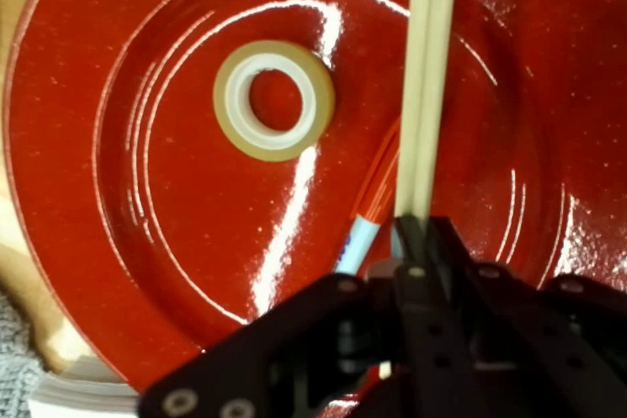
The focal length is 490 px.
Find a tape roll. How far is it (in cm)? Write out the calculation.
Location: (273, 145)
Endpoints: (273, 40), (273, 161)
Apparent size = 161 − 40 = 121 px
True size ≈ 4.5 cm
Distance from the camera = focal length × true size / apparent size = 490 × 4.5 / 121 = 18.2 cm
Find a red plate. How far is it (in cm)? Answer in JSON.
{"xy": [181, 230], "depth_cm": 22.5}
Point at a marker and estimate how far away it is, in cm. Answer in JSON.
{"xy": [376, 195], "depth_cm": 19.3}
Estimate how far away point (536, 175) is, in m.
0.186
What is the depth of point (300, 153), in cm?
19.1
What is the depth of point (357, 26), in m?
0.181
